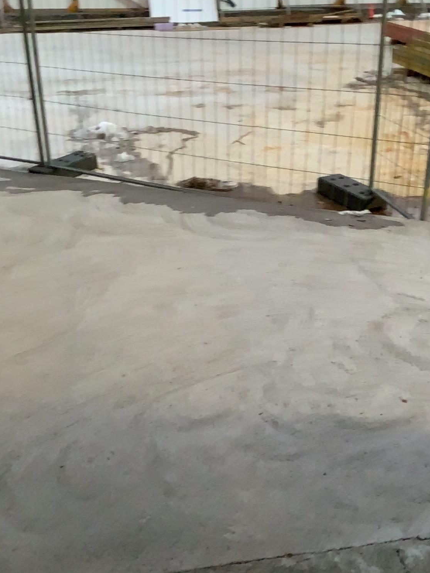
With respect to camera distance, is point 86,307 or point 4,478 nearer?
point 4,478

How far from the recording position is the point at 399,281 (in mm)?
3148

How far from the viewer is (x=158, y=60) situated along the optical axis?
4568mm

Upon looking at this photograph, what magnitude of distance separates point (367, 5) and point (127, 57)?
1906 millimetres

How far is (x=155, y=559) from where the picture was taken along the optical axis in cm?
164

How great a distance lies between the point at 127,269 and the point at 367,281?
1.32m

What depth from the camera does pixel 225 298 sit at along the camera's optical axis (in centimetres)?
306

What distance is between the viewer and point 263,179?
458cm

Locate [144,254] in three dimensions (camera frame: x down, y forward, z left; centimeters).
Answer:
(-19, 366, 42)

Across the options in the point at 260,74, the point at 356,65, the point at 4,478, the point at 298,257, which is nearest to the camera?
the point at 4,478

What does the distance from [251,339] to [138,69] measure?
2850mm

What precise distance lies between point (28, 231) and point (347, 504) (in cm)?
302

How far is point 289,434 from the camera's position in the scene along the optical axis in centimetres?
208

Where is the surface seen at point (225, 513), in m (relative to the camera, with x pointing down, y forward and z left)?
(0.64, 1.78, -0.03)

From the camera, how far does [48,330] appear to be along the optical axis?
9.39 ft

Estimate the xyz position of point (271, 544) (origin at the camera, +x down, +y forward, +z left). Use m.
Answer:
(0.68, 1.67, -0.15)

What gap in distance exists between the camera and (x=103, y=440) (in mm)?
2098

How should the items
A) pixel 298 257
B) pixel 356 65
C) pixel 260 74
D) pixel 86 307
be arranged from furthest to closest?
1. pixel 260 74
2. pixel 356 65
3. pixel 298 257
4. pixel 86 307

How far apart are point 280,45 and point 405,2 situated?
2.85 feet

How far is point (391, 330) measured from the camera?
2.69 metres

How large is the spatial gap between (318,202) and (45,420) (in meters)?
2.73

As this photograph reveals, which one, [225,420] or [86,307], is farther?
[86,307]
